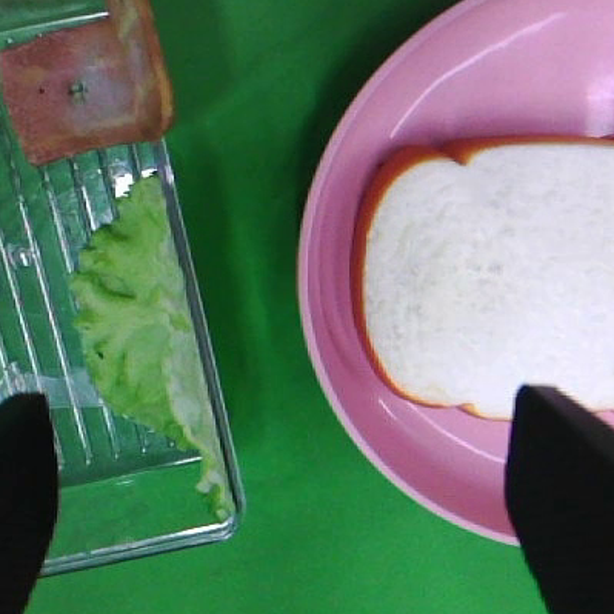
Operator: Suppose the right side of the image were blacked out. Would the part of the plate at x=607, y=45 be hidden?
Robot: yes
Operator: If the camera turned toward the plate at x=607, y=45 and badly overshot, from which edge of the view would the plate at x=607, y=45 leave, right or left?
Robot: left
